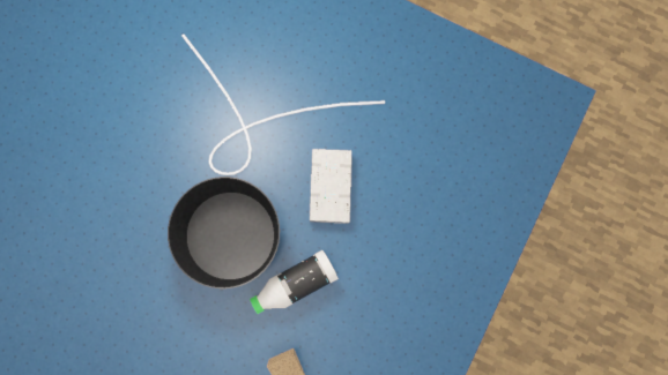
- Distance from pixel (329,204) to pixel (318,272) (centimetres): 12.6 centimeters
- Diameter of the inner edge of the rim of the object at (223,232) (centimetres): 18.4 centimeters
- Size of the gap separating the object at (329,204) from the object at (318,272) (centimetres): 5.2 centimeters
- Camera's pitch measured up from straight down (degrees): 9 degrees
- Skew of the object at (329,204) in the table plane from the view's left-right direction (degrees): 88 degrees
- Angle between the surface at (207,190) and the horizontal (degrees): 82 degrees
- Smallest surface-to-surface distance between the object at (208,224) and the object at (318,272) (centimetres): 2.2 centimeters
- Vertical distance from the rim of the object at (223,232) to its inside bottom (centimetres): 9.3 centimeters
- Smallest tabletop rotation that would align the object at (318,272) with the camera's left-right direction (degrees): 29 degrees
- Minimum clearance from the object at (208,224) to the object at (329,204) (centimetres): 6.1 centimeters
